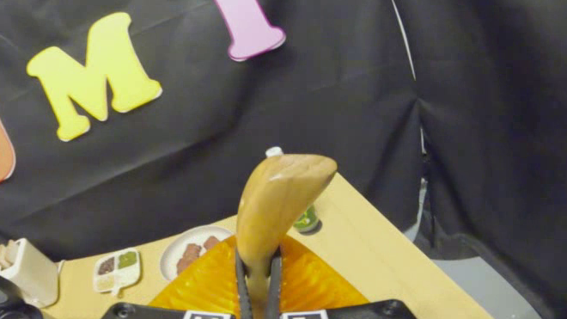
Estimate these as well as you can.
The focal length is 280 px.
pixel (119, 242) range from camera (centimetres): 77.9
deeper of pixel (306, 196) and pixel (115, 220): pixel (115, 220)
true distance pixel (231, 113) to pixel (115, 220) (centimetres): 54.2
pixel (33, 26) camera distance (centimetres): 44.6
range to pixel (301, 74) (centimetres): 74.6
